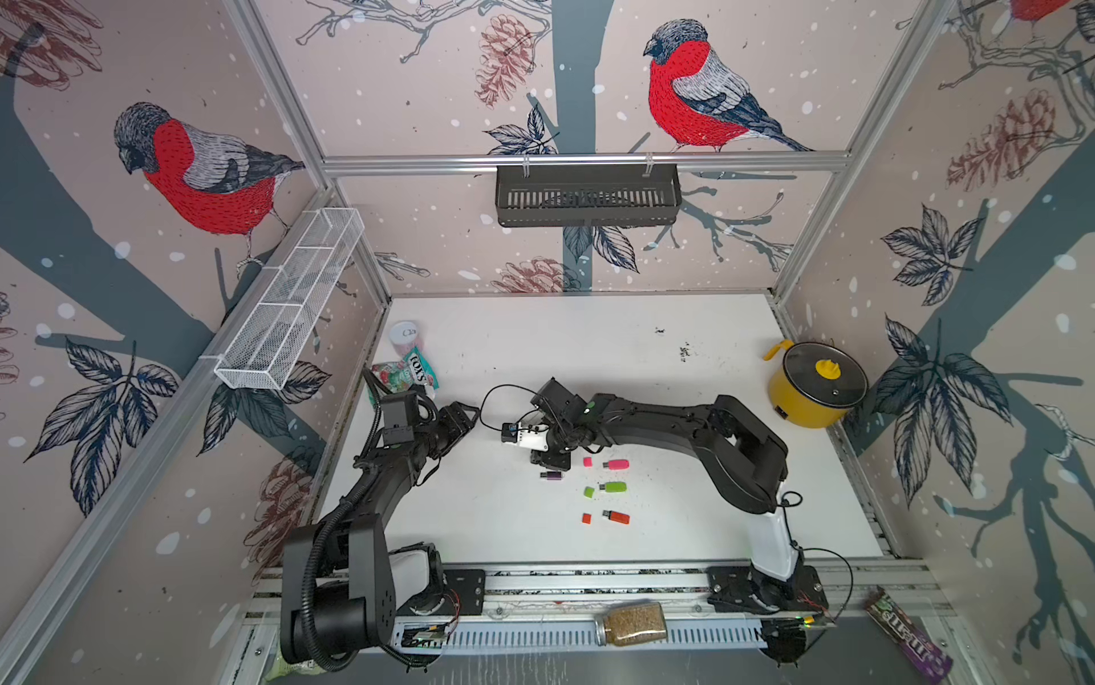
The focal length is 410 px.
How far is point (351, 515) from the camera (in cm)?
46.4
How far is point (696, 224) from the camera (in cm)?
110.0
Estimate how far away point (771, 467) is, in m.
0.52
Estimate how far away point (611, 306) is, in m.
1.26
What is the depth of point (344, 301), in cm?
109.9
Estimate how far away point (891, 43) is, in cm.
78.7
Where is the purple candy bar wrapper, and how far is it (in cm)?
(933, 665), 66.8 cm
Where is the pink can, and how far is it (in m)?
(405, 337), 1.075 m
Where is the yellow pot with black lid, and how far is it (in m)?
(814, 385), 0.925 m
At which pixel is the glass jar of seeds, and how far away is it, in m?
(632, 623), 0.676 m
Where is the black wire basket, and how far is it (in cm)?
(571, 194), 108.1 cm
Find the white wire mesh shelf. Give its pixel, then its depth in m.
(288, 297), 0.800 m
